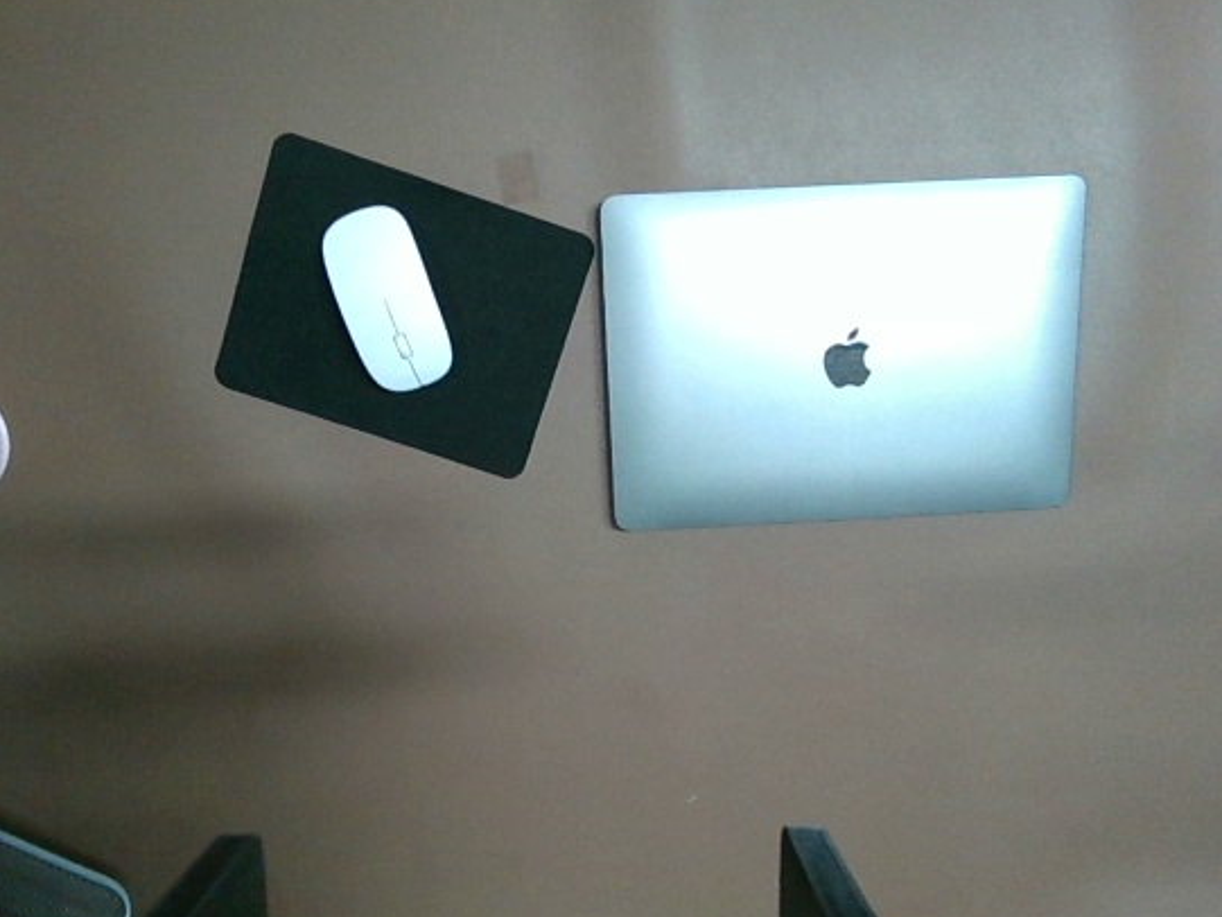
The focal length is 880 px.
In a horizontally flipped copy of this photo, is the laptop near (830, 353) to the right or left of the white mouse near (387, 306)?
left
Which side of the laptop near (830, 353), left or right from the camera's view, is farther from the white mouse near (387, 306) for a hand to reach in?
right
